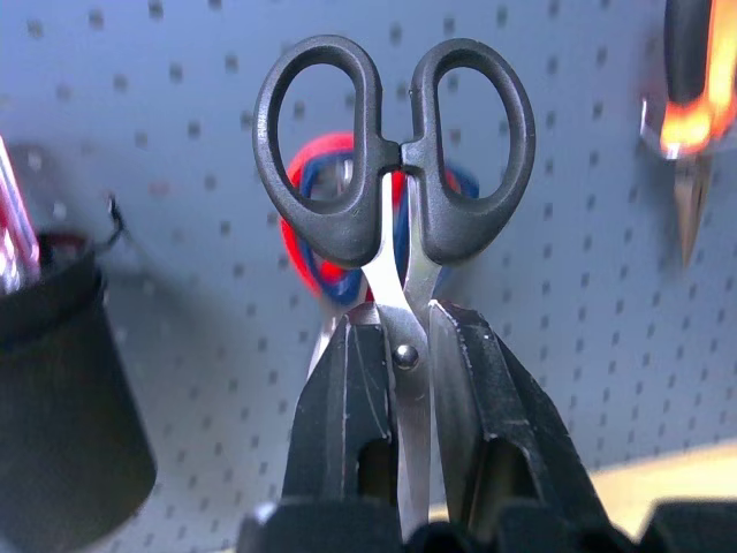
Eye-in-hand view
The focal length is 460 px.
The segment joining the point at 86,184 and the small black-handled scissors at 394,151 has a length of 0.18 m.
By my estimate, the point at 625,411 is 0.32 m from the camera.
The camera sees the small black-handled scissors at 394,151 at a depth of 0.10 m.
The point at 123,60 sits 0.19 m from the camera.
Comparing how far the point at 351,213 and the point at 114,441 are from the camera, the farther is the point at 114,441.
Of the point at 206,342 and the point at 479,59, the lower depth value goes to the point at 479,59.
distance from the point at 351,213 to the point at 206,342 is roughly 0.19 m
Seen from the camera, the point at 86,184 lies at a depth of 0.21 m.
